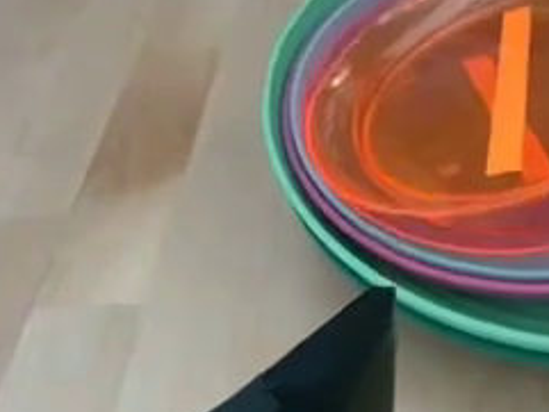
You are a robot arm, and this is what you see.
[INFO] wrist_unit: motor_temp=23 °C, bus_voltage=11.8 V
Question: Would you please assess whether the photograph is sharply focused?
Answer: The photograph is somewhat soft, with fine details appearing slightly blurred.

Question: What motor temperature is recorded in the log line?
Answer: The recorded motor temperature is 23 °C.

Question: Has the spot at pixel <468, 19> got more than 6 in of space between it and the camera? True or false?
Answer: true

Question: Which one is deeper in the image, the spot at pixel <372, 397> or the small translucent pink-orange plate located at <506, 112>?
Answer: the small translucent pink-orange plate located at <506, 112>

Question: Which lies at the greater depth: the spot at pixel <536, 312> or the spot at pixel <459, 17>?
Answer: the spot at pixel <459, 17>

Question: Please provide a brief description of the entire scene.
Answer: A stack of colourful round dishes rests on a light wooden surface, with a green one beneath and a translucent pink-orange one above. An orange strip is visible in the stack, which is cut off by the right edge of the view. A dark, pointed gripper tip extends from the bottom of the view.

Question: The spot at pixel <285, 326> is how far from the camera?
Answer: 11.1 in

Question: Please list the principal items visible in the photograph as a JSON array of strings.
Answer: ["green plate", "purple plate", "blue-grey plate", "translucent pink-orange dish", "orange strip", "black gripper tip", "wooden surface"]

